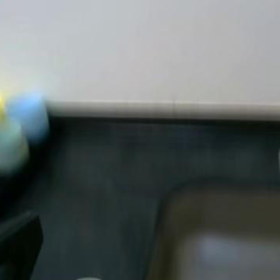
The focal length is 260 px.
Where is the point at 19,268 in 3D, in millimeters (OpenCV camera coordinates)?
(-40, 43, 88)

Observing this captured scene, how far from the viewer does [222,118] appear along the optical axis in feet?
1.645

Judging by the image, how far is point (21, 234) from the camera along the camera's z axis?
8.9 cm

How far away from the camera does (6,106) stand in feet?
1.755

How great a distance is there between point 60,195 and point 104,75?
0.240m

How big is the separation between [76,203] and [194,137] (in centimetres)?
25.2

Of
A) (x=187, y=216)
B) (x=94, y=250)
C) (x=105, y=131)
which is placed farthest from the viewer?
(x=105, y=131)

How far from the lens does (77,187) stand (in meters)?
0.452

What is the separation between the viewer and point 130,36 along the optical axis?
1.475 ft

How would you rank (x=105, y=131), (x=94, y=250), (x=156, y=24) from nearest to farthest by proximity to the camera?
(x=94, y=250) < (x=156, y=24) < (x=105, y=131)

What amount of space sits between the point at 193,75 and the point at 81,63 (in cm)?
21.8

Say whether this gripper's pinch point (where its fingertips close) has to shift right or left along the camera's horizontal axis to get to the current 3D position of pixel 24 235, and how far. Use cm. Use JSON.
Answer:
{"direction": "left", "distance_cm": 4.9}

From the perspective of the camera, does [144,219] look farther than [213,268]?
Yes

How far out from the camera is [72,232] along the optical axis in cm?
38.4

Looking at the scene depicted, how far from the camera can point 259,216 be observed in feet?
1.220

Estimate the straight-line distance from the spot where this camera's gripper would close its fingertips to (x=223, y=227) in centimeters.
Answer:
31.2

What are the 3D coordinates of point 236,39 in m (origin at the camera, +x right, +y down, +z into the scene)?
(0.160, -0.167, 0.411)

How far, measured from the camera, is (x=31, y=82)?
56.0 centimetres

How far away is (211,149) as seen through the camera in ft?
1.545

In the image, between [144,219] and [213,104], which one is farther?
[213,104]

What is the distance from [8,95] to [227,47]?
0.475 meters

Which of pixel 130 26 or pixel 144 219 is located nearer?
pixel 144 219

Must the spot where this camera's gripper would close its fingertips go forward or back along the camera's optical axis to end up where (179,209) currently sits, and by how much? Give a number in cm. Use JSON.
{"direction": "forward", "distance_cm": 29.4}

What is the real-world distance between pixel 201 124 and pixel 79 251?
322 millimetres

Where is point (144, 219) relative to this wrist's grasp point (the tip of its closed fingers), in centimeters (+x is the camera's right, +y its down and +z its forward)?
(-0.3, 8.3, 28.3)

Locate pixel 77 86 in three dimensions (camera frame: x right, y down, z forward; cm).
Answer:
(-12.7, -11.0, 54.1)

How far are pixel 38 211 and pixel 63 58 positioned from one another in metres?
0.285
